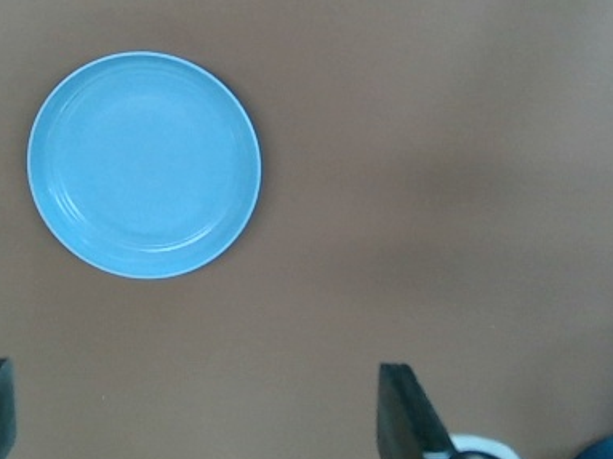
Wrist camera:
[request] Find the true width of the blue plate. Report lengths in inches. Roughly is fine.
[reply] 8 inches
